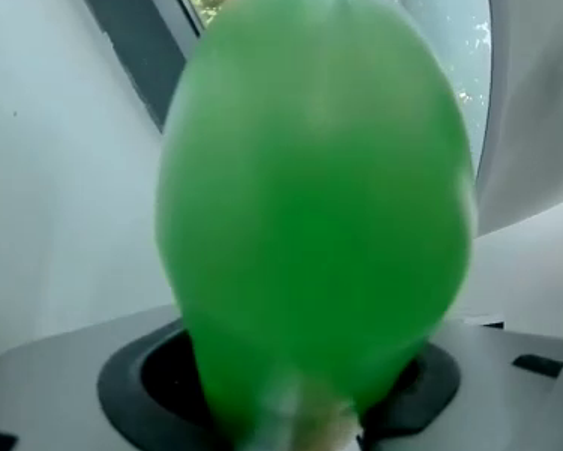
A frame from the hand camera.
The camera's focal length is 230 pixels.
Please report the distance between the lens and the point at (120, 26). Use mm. The z-distance from the camera to the point at (120, 26) is 105 millimetres.
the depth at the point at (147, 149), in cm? The camera is separated from the point at (147, 149) by 15.2 centimetres.
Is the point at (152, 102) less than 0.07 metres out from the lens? no
